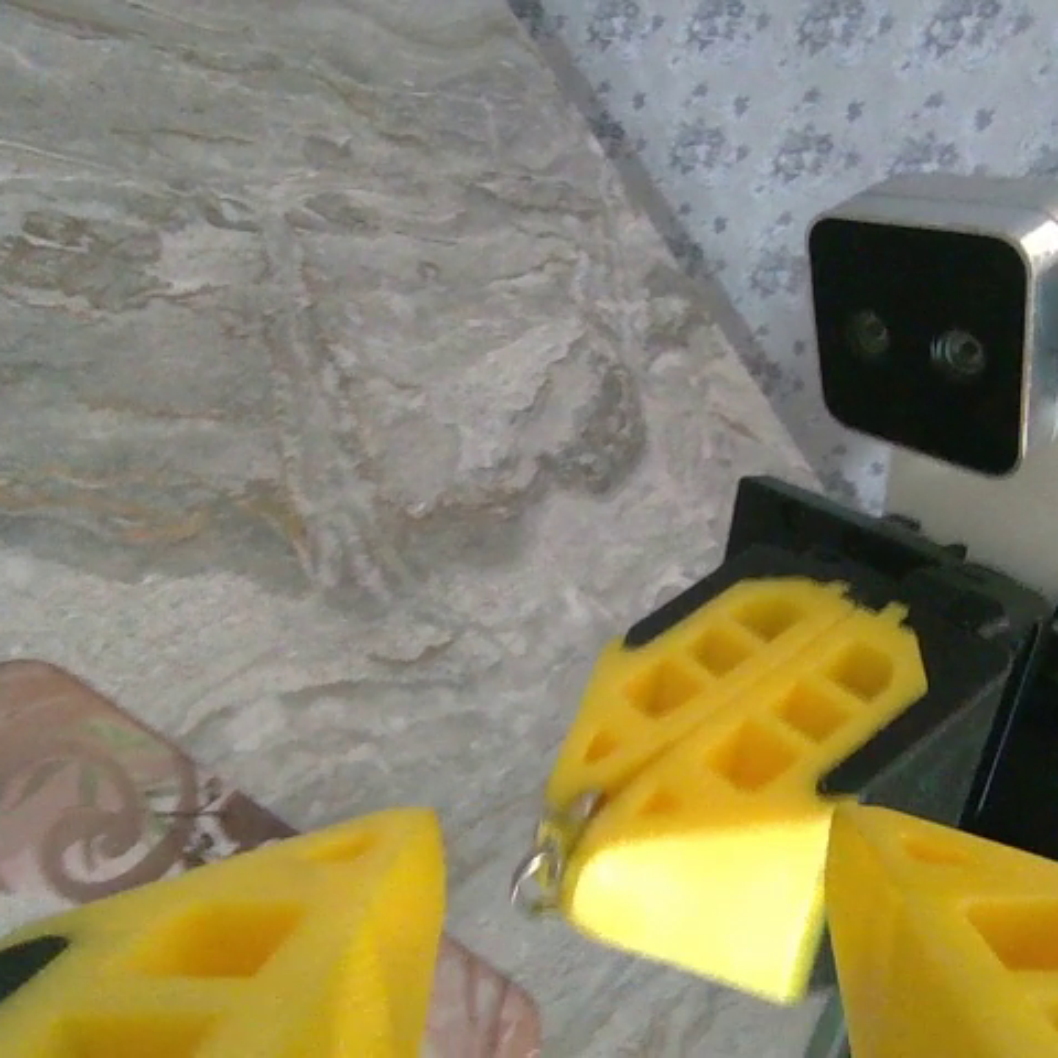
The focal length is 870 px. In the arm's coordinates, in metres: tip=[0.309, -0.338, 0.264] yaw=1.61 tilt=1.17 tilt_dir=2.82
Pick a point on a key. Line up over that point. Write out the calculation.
Key: at (545, 867)
Going straight down, the gripper lands at: (90, 1009)
Error right in the image: about 0.008 m
Error up in the image: about 0.005 m
Image right, in the arm's axes = (cos(yaw), sin(yaw)) = (cos(1.61), sin(1.61)) = (-0.039, 0.999)
Image up, in the arm's axes = (-sin(yaw), cos(yaw)) = (-0.999, -0.039)
Move = error right * image right + error up * image up = 0.008 * (-0.039, 0.999) + 0.005 * (-0.999, -0.039) = (-0.005, 0.008) m
New position = tip + move = (0.309, -0.338) + (-0.005, 0.008) = (0.304, -0.330) m
Distance to move = sqrt((-0.005)^2 + 0.008^2) = 0.009 m
Already lined up (within 0.02 m)? 0.009 < 0.02, so yes
